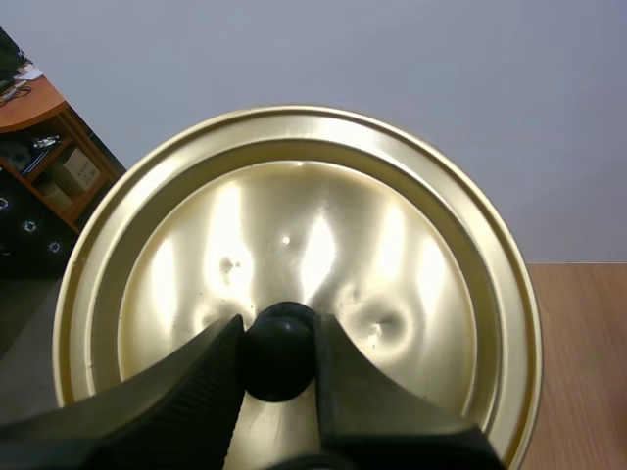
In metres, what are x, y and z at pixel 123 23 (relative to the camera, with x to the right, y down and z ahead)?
(-0.192, -0.206, 0.369)

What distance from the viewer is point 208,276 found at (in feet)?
0.522

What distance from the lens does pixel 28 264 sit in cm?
208.6

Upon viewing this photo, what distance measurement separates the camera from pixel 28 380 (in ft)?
5.418

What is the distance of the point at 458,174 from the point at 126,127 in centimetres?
45.7

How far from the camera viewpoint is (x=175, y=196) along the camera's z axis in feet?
0.538

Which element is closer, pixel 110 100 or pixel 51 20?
pixel 51 20

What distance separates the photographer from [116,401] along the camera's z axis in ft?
0.221

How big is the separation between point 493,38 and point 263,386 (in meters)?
0.344

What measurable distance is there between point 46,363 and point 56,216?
0.837 meters

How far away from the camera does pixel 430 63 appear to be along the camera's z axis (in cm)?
35.1

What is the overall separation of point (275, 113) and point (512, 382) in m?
0.139

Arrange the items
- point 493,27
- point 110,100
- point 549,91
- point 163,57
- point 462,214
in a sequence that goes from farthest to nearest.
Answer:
1. point 110,100
2. point 163,57
3. point 549,91
4. point 493,27
5. point 462,214

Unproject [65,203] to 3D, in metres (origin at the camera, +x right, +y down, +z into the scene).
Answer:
(-1.553, -0.189, 2.296)

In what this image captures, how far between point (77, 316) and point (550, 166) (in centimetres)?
45.6

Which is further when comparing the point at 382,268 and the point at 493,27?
the point at 493,27

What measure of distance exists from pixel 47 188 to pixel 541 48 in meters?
2.598

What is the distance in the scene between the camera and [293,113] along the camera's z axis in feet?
0.528

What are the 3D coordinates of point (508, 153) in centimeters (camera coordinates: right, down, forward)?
(20.6, -8.9, 41.4)

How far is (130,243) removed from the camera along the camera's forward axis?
15.9 cm

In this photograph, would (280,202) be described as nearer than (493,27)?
Yes

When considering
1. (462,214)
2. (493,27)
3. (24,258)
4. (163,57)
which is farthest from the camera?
(24,258)

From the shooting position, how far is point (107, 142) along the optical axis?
0.505m
